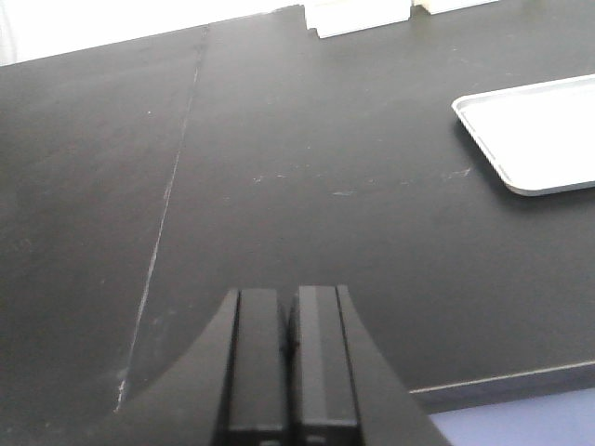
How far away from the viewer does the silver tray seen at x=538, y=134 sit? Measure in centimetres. roughly 36.8cm
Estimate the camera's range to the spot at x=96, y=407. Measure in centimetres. roughly 25.1cm
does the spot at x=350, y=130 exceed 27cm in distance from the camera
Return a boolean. true
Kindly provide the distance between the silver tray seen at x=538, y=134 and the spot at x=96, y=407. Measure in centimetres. roughly 36.9cm
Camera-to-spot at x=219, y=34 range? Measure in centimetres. roughly 76.2cm
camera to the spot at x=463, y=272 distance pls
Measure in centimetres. roughly 27.8cm
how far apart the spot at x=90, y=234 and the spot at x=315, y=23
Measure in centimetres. roughly 43.9cm
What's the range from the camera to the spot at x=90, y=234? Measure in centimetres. roughly 37.8cm
